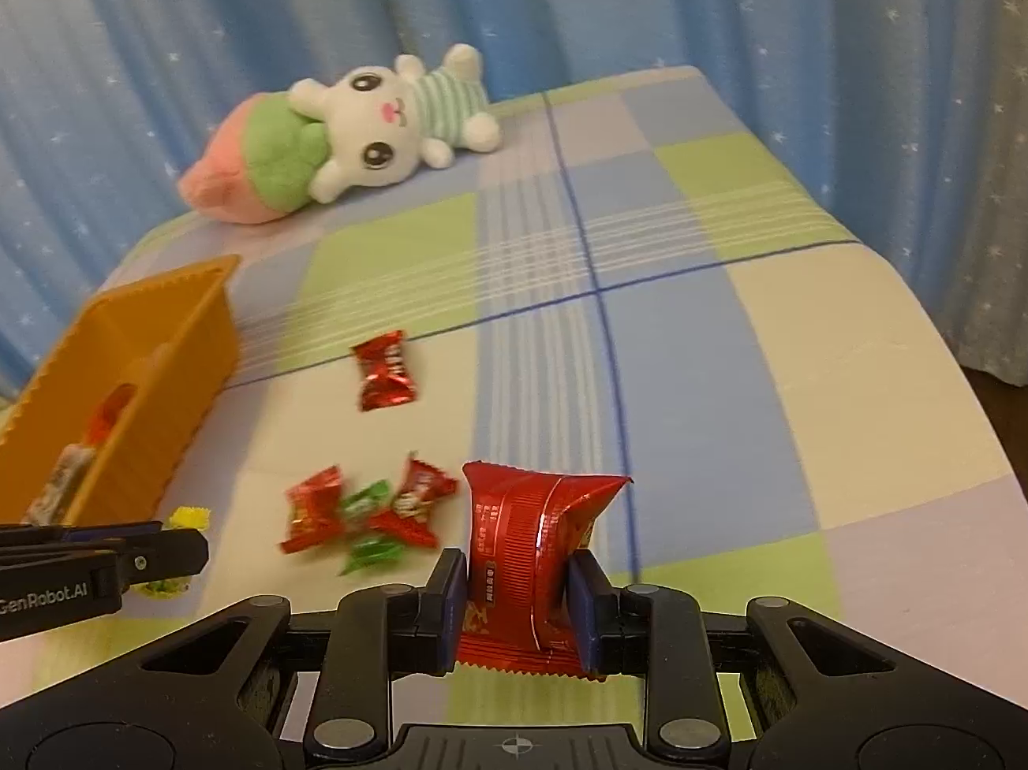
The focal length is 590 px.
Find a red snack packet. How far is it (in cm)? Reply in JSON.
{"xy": [532, 518], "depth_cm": 13.9}
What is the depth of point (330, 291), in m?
0.422
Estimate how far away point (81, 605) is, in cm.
13.0
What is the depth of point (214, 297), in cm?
34.0
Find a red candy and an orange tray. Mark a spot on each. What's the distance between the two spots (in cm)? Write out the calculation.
Red candy: pixel (405, 518), depth: about 24.8 cm
Orange tray: pixel (107, 351), depth: about 43.3 cm
Offset across the image: about 33.4 cm
Depth offset = 43.3 - 24.8 = 18.5 cm
Total distance = sqrt(offset across the image^2 + depth offset^2) = sqrt(33.4^2 + 18.5^2) = 38.2 cm
